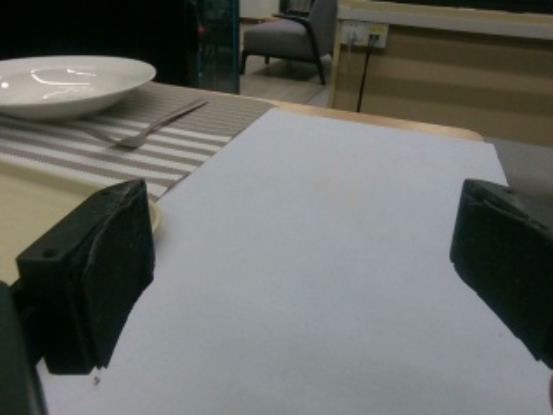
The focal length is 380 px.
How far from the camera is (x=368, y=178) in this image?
312mm

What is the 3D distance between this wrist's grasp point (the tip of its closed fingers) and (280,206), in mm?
157

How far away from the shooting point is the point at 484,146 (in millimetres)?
386

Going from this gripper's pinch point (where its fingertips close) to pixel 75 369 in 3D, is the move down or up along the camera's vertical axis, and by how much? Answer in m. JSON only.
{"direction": "down", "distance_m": 0.025}

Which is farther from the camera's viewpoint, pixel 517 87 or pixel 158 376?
pixel 517 87

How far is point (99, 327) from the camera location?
7.5cm

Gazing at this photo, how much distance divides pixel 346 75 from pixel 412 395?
1469 mm

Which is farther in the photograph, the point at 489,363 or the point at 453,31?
the point at 453,31

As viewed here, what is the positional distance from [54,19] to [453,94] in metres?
1.342

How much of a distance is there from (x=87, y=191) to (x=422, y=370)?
9.19 inches

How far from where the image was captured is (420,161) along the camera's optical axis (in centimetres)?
34.5

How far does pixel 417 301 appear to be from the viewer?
195 millimetres

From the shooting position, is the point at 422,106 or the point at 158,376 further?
the point at 422,106

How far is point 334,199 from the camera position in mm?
280

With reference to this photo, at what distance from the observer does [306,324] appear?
180mm

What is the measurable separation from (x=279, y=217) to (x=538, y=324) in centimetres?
19.0

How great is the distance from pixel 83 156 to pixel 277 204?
0.593ft

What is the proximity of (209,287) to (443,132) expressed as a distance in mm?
399

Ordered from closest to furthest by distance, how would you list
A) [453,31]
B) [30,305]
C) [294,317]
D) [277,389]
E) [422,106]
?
[30,305]
[277,389]
[294,317]
[453,31]
[422,106]

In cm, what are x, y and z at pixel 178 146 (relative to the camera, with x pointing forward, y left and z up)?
(35.2, 9.1, 5.7)

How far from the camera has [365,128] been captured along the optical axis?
0.414 metres

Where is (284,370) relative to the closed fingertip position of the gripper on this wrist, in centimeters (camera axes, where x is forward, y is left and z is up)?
(4.6, 0.5, -6.3)

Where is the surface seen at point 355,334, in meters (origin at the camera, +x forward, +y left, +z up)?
(0.176, -0.037, -0.060)

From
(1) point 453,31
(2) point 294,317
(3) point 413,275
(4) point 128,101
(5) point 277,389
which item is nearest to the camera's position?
(5) point 277,389

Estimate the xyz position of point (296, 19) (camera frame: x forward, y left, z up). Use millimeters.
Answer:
(3083, -165, 1544)

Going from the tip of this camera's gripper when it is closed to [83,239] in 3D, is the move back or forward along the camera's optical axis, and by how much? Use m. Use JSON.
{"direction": "back", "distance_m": 0.040}

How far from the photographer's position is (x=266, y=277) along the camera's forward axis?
20.7 centimetres
